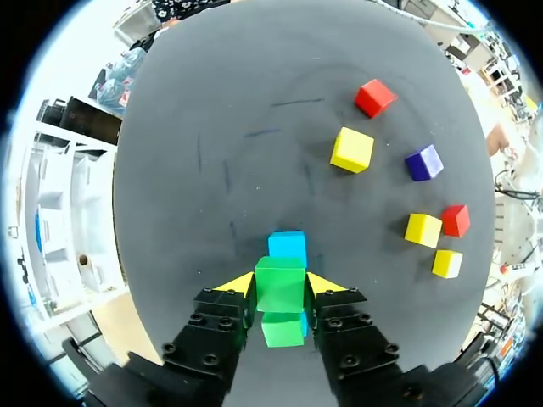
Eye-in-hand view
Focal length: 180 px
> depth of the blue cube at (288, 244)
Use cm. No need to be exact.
~14 cm
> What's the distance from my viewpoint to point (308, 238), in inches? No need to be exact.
~7 in
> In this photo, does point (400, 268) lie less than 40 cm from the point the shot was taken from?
Yep
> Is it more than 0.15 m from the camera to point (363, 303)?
Nope
